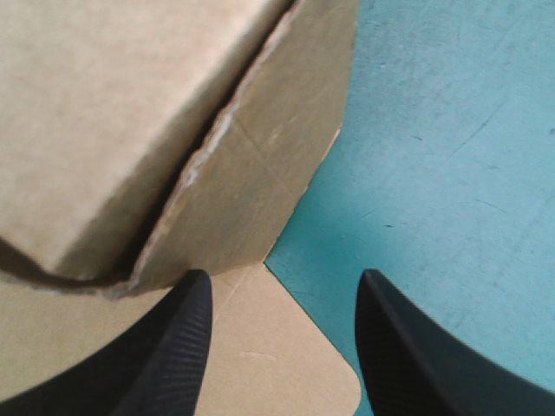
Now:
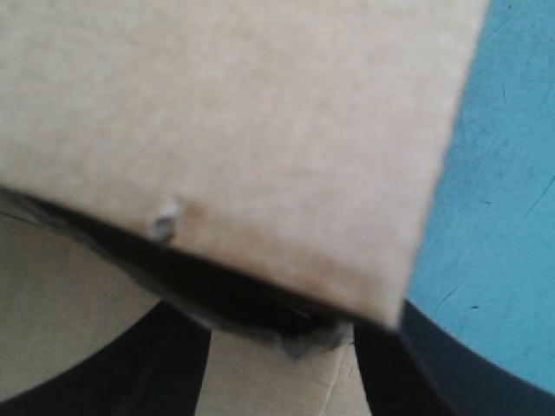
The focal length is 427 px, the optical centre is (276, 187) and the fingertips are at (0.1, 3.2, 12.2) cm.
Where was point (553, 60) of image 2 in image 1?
[513, 8]
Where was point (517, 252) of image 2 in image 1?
[435, 185]
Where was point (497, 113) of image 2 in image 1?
[447, 56]
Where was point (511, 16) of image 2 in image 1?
out of view
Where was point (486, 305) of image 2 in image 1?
[398, 226]
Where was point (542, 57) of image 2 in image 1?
[503, 4]
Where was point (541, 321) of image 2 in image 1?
[442, 244]
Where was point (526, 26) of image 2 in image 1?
out of view
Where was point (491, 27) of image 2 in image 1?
out of view
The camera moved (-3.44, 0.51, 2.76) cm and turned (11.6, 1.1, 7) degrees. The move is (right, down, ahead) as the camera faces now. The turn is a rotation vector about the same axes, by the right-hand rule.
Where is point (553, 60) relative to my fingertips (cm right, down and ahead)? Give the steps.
Match in image 1: (513, 8)
Lens distortion: small
Without the rotation = (513, 8) rotated by (-11.6, -1.1, -7) degrees = (471, 80)
Disparity in x = 471 - 553 = -82 px
Pixels from centre = 471 - 276 = 195 px
Depth = (focal length · move right - pixels from centre · move ahead) / disparity = (427 · (-3.44) - 195 · 2.76) / (-82) = (-1468.88 - 538.2) / (-82) = -2007.08 / (-82) = 24.5 cm
Right of the camera ≈ 15.7 cm
Down from the camera ≈ -7.3 cm
Offset = (right, down, depth) - fingertips = (15.7, -7.3, 24.5) - (0.1, 3.2, 12.2) = (15.6, -10.5, 12.3) cm
Would the fingertips close on that exact spot? no
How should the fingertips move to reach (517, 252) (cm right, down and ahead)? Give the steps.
Match in image 1: (435, 185)
Lens distortion: small
Without the rotation = (435, 185) rotated by (-11.6, -1.1, -7) degrees = (432, 253)
Disparity in x = 432 - 517 = -85 px
Pixels from centre = 432 - 276 = 156 px
Depth = (focal length · move right - pixels from centre · move ahead) / disparity = (427 · (-3.44) - 156 · 2.76) / (-85) = (-1468.88 - 430.56) / (-85) = -1899.44 / (-85) = 22.3 cm
Right of the camera = (x - centre x) · depth / focal length = (517 - 276) · 22.3 / 427 = 12.6 cm
Down from the camera = (y - centre y) · depth / focal length = (252 - 187) · 22.3 / 427 = 3.4 cm
Offset = (right, down, depth) - fingertips = (12.6, 3.4, 22.3) - (0.1, 3.2, 12.2) = (12.5, 0.2, 10.1) cm
Would the fingertips close on that exact spot? no
